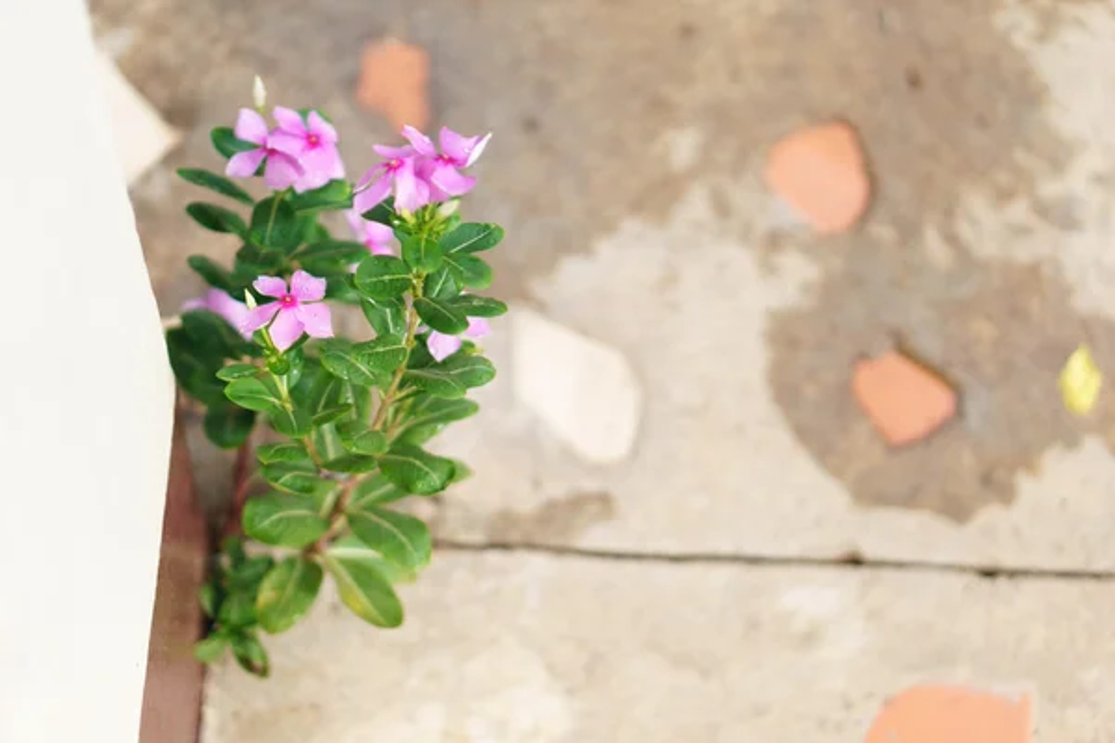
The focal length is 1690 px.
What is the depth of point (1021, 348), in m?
1.03
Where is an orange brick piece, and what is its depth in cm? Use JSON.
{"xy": [822, 175], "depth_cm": 107.0}
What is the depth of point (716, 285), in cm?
103.8
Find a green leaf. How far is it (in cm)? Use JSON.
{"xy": [452, 376], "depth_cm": 74.9}
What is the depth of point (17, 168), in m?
0.64
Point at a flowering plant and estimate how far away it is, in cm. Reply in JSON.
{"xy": [324, 374], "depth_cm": 78.5}
